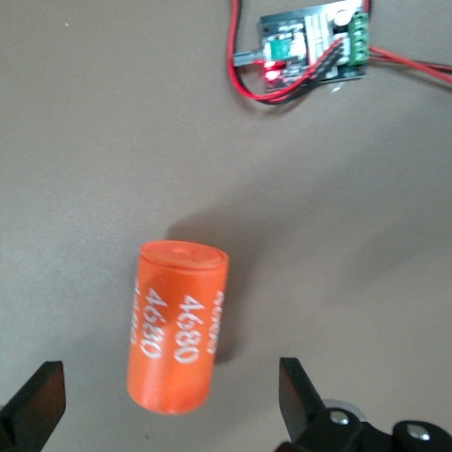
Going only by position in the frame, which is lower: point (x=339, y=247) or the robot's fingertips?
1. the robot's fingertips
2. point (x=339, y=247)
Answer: 1
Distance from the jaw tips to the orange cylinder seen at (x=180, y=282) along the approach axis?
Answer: 1.2 centimeters
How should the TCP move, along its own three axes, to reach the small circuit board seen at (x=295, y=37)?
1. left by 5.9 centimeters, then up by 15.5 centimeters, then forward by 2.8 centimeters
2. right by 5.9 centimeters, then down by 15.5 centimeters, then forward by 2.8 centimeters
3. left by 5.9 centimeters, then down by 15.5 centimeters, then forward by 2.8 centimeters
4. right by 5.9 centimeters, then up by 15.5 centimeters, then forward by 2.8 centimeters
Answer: 4
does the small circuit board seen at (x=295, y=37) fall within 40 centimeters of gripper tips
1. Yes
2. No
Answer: 1
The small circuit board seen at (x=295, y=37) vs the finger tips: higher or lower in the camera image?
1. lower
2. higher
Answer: 2
